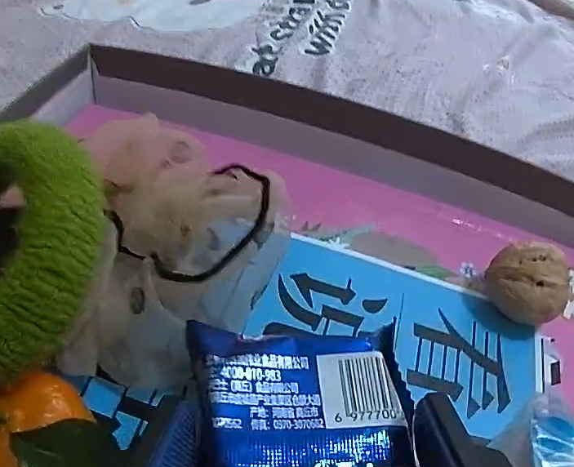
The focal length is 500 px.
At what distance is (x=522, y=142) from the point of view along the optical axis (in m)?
0.277

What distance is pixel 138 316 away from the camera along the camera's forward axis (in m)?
0.136

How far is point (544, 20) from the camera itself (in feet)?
1.485

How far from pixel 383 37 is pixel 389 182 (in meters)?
0.167

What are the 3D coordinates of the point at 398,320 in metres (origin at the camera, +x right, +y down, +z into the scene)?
(0.040, 0.031, 0.173)

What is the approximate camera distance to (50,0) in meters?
0.314

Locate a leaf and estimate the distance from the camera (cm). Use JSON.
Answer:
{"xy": [20, 441], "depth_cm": 9.6}

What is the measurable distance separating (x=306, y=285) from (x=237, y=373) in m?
0.061

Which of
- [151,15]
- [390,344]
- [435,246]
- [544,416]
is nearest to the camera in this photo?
[544,416]

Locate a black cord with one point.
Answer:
(206, 270)

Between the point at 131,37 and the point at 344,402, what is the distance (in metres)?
0.257

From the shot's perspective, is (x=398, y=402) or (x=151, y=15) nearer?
(x=398, y=402)

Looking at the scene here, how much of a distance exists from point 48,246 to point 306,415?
0.073m

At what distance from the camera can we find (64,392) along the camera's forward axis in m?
0.111

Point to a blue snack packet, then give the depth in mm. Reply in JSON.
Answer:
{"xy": [305, 441], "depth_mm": 113}

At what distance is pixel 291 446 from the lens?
111 mm

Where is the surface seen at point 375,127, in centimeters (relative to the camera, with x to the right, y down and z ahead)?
(3.9, -4.8, 21.8)

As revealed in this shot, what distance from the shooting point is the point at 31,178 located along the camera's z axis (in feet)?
0.355

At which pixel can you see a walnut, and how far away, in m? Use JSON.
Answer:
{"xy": [527, 282], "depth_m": 0.166}

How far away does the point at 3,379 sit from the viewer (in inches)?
4.06

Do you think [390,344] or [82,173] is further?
[390,344]
